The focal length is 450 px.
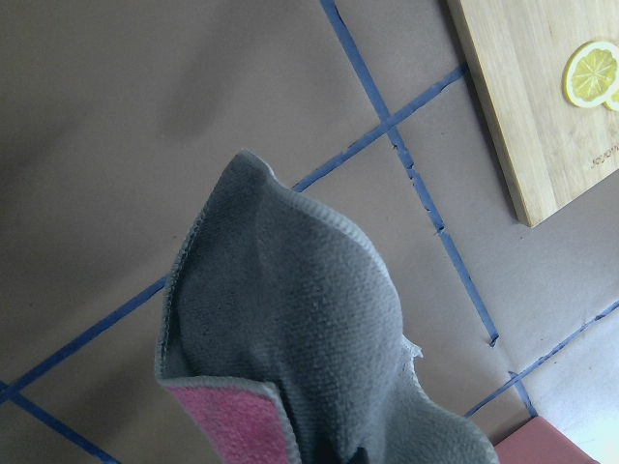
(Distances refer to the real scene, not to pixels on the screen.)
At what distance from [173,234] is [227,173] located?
0.585ft

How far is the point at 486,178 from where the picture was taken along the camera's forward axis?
17.48 inches

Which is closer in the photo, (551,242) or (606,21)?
(606,21)

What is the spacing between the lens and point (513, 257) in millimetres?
496

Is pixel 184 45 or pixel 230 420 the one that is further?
pixel 184 45

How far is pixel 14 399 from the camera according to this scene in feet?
1.254

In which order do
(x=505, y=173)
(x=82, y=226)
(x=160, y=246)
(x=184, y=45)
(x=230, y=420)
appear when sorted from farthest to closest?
(x=505, y=173), (x=160, y=246), (x=82, y=226), (x=184, y=45), (x=230, y=420)

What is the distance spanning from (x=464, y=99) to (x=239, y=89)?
20.2 centimetres

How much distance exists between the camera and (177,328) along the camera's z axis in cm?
21.6

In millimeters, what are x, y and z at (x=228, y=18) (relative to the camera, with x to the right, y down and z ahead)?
(-58, -155, 323)

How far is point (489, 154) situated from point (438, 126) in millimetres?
67

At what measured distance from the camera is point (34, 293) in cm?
35.5

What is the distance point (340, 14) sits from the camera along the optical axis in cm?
34.5

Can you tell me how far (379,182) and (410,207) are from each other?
4.4 cm

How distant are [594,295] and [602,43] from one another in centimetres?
31.1

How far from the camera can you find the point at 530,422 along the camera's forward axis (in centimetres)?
61.8

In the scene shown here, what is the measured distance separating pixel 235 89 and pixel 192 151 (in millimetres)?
58

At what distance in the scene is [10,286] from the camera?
13.67 inches

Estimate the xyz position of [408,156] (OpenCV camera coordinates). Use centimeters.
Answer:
(9.0, -7.1, 40.9)

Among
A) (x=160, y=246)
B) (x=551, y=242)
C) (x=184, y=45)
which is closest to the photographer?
(x=184, y=45)

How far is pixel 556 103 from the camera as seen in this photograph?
41.6cm

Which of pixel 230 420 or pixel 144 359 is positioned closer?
pixel 230 420

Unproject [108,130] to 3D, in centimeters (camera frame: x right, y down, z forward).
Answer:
(-14.6, -7.5, 32.7)
